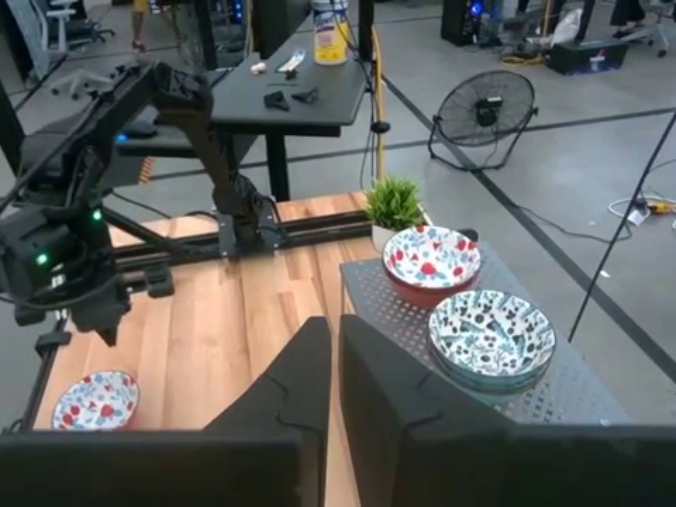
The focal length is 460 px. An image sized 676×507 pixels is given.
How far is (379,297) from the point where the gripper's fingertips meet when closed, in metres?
0.526

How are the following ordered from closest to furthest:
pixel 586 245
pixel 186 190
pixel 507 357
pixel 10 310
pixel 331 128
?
pixel 507 357 → pixel 331 128 → pixel 10 310 → pixel 586 245 → pixel 186 190

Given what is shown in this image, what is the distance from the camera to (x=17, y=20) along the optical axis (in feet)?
12.626

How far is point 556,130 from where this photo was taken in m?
3.359

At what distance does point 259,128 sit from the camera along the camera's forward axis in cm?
116.5

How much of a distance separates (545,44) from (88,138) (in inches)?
186.93

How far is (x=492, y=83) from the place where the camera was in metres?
2.670

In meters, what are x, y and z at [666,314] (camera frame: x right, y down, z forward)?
(1.329, 0.250, 1.988)

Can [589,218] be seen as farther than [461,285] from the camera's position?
Yes

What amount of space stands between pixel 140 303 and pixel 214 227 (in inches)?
9.99

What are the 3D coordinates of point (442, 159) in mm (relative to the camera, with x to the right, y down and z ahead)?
(672, -608, 3056)

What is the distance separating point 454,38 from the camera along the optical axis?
489.7 centimetres

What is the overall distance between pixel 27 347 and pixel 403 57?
4260mm

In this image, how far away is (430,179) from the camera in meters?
2.876

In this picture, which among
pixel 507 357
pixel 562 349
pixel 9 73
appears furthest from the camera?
pixel 9 73

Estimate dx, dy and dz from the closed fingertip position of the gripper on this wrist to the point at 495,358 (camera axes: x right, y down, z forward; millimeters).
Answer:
(167, 93, 398)

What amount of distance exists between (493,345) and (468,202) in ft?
7.416

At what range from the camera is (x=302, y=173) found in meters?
2.934

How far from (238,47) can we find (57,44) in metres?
1.800

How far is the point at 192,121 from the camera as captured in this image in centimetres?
66.8

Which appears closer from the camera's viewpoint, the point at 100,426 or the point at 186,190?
the point at 100,426

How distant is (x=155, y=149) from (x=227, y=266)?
0.554 meters

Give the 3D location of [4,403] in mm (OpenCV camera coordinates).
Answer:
(-1277, 577, 1616)

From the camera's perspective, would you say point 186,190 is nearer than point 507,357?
No

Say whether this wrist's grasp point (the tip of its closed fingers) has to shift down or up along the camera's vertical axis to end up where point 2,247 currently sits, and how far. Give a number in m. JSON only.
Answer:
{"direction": "up", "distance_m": 0.025}

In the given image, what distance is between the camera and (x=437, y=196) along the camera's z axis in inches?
107.08

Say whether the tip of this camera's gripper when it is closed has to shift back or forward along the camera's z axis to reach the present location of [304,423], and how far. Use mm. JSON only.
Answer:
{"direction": "back", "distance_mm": 51}
